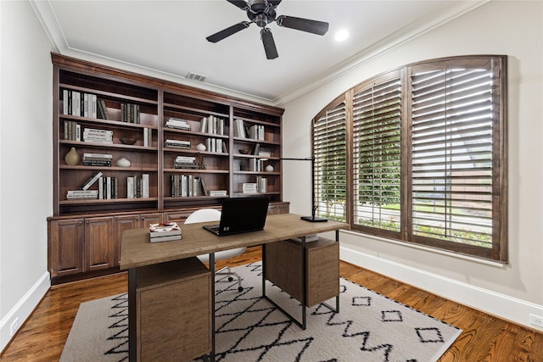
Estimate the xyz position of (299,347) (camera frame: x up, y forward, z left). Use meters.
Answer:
(-1.10, 1.57, -0.18)

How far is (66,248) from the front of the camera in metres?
2.50

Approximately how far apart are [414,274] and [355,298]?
2.46 feet

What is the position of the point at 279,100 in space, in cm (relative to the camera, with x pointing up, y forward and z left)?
(152, 445, -15)

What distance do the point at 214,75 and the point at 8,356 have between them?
3.43m

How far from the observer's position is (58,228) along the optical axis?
2469 millimetres

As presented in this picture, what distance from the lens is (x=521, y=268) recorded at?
5.99 ft

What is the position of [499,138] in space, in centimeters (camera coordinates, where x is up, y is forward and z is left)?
(34, 191, -184)

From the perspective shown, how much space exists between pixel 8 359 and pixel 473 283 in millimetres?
3469

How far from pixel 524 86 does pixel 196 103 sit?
3750 millimetres

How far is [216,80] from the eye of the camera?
145 inches

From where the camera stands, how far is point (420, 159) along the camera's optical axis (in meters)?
2.39

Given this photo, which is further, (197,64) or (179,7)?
(197,64)

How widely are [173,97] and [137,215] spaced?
5.92 ft

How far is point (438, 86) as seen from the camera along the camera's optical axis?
2279mm

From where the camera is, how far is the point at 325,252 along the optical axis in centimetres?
182

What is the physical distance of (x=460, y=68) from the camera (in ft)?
7.00

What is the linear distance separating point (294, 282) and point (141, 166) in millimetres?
2688

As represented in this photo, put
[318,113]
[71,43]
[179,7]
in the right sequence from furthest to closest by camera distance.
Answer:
[318,113]
[71,43]
[179,7]

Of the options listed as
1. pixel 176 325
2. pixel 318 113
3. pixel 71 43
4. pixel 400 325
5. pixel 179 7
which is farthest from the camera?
pixel 318 113

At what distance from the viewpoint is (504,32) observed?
1898 millimetres

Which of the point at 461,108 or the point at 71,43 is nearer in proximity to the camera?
the point at 461,108

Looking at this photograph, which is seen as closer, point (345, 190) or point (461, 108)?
point (461, 108)
